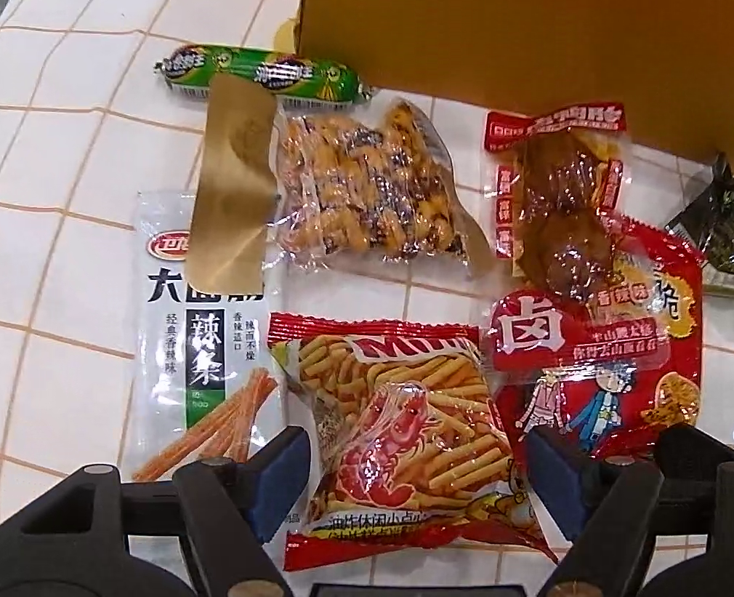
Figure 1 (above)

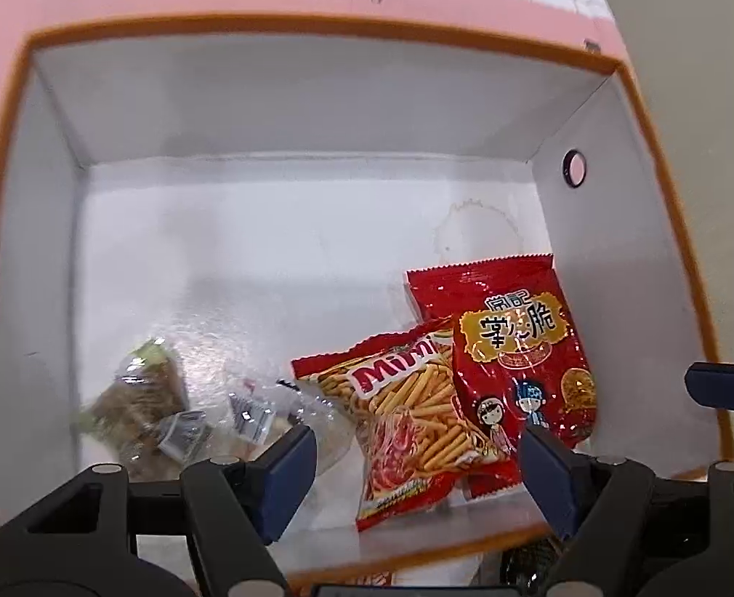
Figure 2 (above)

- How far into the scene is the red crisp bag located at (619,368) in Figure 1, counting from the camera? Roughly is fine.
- 18 cm
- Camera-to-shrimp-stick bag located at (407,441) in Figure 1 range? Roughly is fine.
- 14 cm
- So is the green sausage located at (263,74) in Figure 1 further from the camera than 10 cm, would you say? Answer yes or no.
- yes
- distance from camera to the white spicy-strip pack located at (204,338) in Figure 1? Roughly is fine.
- 19 cm
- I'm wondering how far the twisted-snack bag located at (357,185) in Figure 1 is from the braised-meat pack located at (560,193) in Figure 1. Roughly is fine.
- 8 cm
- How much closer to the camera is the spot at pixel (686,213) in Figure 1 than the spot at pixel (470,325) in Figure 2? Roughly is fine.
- 5 cm
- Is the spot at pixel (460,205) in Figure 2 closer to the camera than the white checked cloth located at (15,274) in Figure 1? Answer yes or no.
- no
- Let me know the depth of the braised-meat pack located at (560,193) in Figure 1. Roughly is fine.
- 21 cm
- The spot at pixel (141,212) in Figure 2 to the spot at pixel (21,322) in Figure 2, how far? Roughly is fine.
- 11 cm
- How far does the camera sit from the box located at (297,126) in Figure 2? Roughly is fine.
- 28 cm
